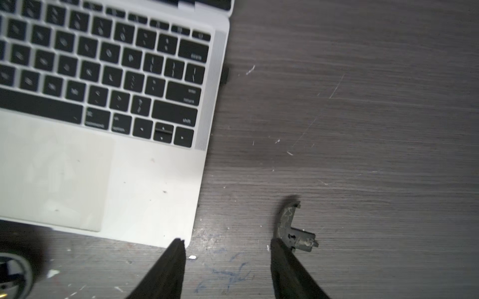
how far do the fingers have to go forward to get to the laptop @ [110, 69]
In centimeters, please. around 9.6 cm
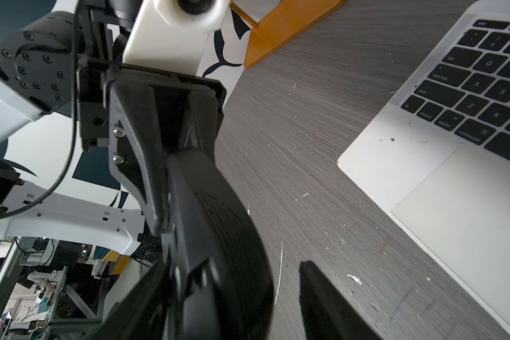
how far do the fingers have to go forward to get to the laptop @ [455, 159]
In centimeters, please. around 11.5 cm
